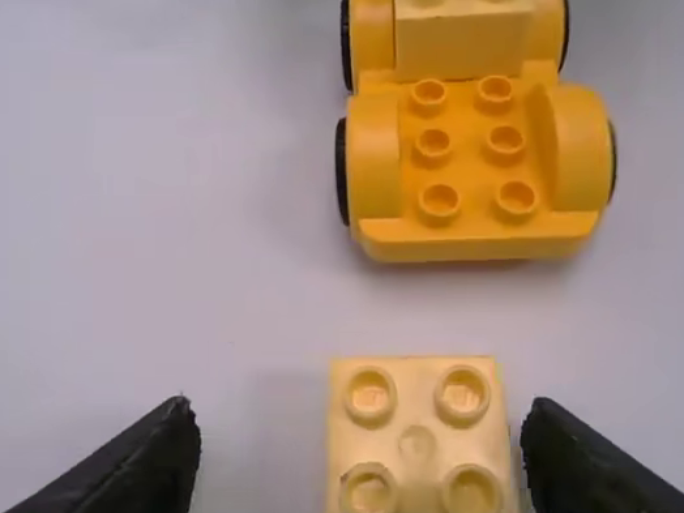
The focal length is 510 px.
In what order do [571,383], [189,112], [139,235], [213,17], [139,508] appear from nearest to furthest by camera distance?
[139,508]
[571,383]
[139,235]
[189,112]
[213,17]

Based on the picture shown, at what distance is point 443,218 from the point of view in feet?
0.35

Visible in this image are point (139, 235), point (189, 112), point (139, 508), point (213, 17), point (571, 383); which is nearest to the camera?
point (139, 508)

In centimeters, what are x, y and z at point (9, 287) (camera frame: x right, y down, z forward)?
(-8.7, 0.8, 13.5)

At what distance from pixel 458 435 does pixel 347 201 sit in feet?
0.18

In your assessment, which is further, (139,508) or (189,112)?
(189,112)

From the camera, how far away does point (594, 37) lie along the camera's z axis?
0.16m

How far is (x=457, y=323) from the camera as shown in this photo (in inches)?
4.66

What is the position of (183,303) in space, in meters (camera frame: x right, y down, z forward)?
(-0.039, 0.012, 0.128)

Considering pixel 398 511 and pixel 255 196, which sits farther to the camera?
pixel 255 196

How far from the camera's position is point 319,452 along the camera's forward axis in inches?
4.24

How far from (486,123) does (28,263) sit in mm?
125

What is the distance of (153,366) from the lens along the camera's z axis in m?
0.12

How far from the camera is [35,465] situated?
11.2 centimetres

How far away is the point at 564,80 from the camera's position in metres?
0.15

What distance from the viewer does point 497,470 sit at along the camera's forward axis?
0.278 ft

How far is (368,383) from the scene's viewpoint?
9.4 cm

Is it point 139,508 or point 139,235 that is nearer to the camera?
point 139,508

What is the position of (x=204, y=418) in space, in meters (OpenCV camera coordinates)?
(-0.030, 0.036, 0.113)

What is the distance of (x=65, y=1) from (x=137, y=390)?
0.544ft

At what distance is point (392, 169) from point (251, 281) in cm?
4.7

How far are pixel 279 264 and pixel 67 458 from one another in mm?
63

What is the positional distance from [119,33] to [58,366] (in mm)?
125
